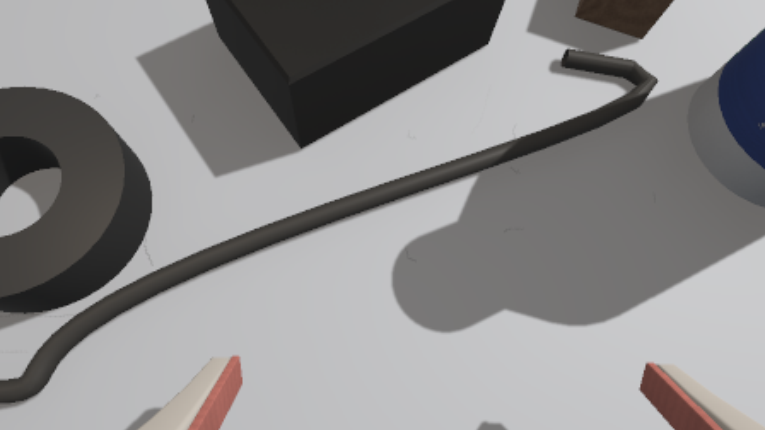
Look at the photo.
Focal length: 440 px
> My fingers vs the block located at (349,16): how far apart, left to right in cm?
2.4 centimeters to the left
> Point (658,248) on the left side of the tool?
no
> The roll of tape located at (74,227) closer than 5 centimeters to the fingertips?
no
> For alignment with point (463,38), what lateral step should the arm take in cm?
1.5 centimeters to the right
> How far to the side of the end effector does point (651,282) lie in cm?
7.7 centimeters to the right
